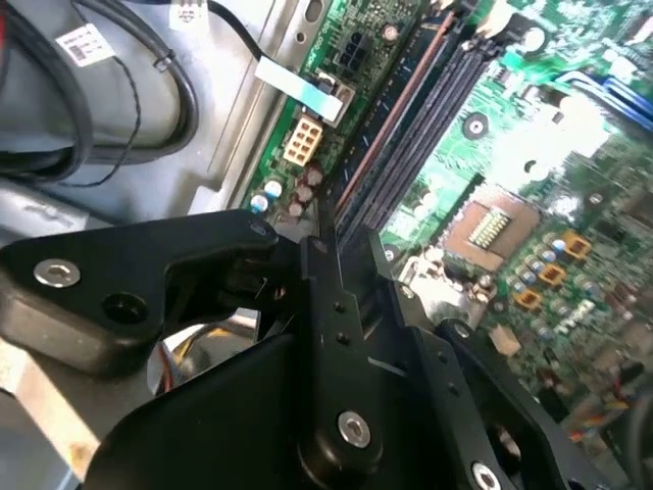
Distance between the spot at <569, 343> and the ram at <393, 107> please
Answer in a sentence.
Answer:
The actual distance between the spot at <569, 343> and the ram at <393, 107> is close to 19.2 cm.
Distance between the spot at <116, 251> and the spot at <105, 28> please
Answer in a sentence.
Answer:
The actual distance between the spot at <116, 251> and the spot at <105, 28> is close to 13.9 cm.
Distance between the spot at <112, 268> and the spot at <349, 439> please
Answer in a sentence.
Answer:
The actual distance between the spot at <112, 268> and the spot at <349, 439> is close to 5.0 cm.
